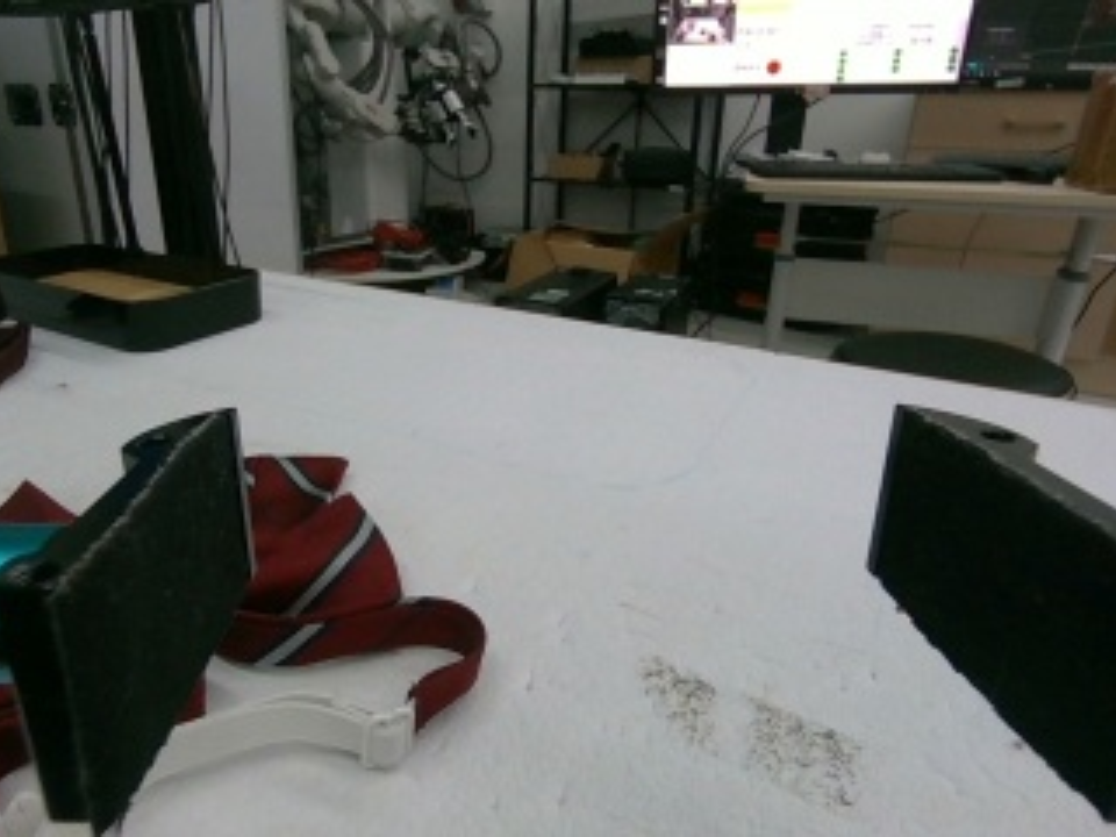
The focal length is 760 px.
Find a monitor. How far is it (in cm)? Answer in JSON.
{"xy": [734, 43], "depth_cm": 157.0}
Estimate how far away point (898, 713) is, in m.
0.179
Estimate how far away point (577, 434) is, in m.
0.327
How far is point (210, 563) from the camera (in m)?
0.089
